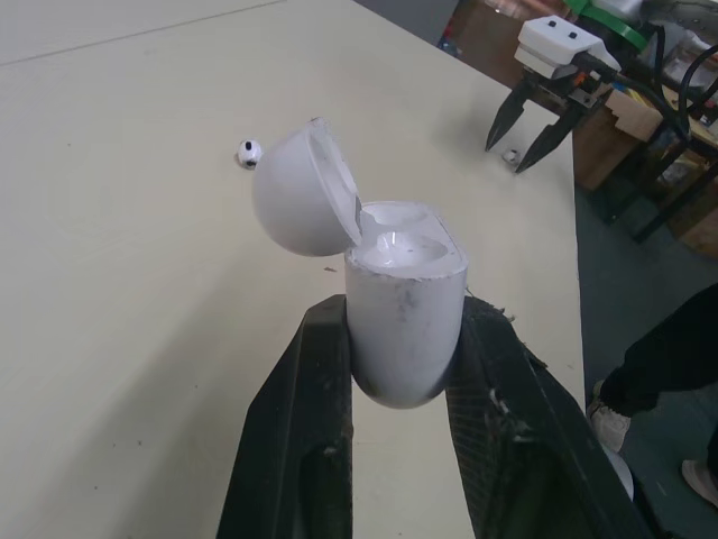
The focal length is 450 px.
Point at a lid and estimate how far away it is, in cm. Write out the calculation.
Pixel: (302, 190)
Endpoints: (279, 143), (332, 254)
Size in the image = sqrt((332 - 279)^2 + (254 - 143)^2) = 123 px
Real size: about 2.0 cm
Distance from the camera = focal length * real size / size in the image = 450 * 2.0 / 123 = 7.3 cm
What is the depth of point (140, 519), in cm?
12.8
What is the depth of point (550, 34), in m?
0.330
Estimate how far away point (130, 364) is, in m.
0.159
